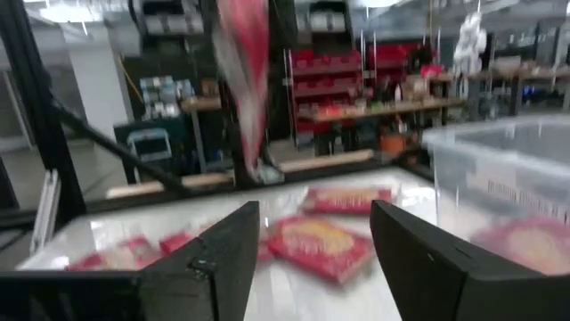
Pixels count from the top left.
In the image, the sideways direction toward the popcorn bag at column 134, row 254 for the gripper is left.
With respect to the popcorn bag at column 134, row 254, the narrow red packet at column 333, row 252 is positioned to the right in the frame.
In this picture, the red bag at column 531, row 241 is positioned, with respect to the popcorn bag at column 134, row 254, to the right.
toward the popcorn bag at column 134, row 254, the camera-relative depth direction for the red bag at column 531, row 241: farther
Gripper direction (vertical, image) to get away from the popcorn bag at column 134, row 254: up.
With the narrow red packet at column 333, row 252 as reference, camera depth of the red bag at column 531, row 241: closer.
